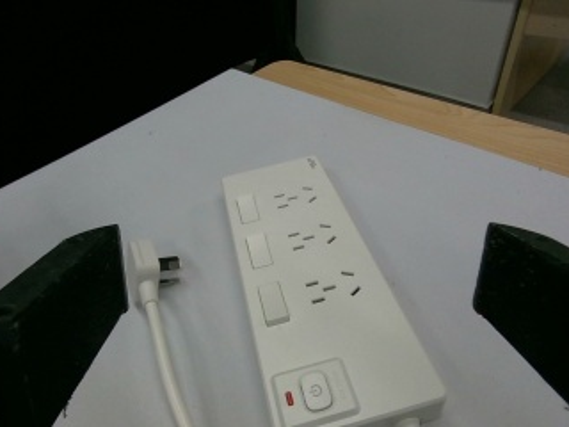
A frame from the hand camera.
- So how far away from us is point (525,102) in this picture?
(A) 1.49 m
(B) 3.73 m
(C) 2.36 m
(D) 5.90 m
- A
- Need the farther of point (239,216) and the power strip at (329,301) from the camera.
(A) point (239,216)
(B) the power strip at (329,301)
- A
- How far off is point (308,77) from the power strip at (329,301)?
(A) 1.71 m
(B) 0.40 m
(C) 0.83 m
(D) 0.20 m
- B
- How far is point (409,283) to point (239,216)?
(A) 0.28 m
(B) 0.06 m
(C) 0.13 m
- C
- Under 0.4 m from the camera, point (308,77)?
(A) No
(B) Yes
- A
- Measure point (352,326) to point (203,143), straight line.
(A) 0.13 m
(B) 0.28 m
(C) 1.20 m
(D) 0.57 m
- B
